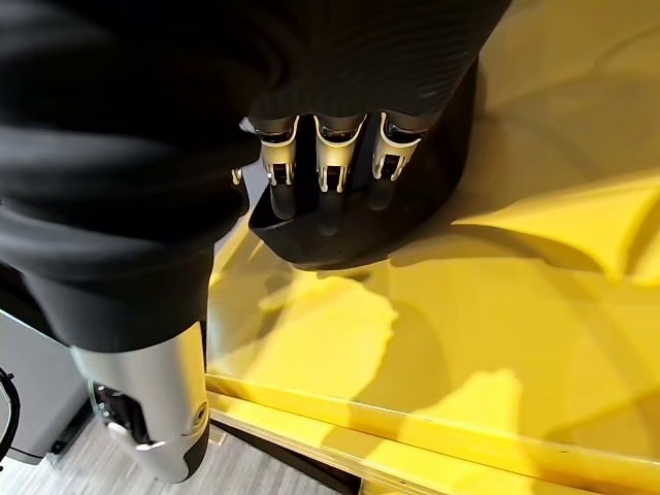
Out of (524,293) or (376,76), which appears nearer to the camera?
(376,76)

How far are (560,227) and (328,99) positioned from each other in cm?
12.4

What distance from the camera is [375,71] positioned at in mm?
69

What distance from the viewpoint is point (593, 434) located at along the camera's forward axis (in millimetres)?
95

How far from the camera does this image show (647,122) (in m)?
0.147

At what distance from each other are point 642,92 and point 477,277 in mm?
127

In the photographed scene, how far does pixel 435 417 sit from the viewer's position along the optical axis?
123 mm

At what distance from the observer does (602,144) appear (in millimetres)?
154

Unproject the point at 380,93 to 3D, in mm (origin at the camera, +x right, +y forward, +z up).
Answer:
(15, 76, 39)

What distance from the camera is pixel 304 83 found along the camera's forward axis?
6.9cm

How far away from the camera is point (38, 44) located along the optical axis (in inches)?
1.39

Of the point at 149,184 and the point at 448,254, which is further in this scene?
the point at 448,254

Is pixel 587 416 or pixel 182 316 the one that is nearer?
pixel 182 316

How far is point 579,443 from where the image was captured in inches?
3.75

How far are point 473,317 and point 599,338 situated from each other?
4.1 cm

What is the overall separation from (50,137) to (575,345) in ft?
0.488

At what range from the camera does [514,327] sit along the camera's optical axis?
0.417ft

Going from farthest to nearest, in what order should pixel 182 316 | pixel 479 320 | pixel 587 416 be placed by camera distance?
1. pixel 479 320
2. pixel 587 416
3. pixel 182 316

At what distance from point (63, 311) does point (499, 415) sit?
128 mm

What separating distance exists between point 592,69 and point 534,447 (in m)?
0.209

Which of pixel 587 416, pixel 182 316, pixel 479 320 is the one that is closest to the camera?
pixel 182 316

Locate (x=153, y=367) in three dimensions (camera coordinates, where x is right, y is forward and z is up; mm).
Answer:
(-35, 72, -23)

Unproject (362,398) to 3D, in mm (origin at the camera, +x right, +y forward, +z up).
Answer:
(21, 144, -60)
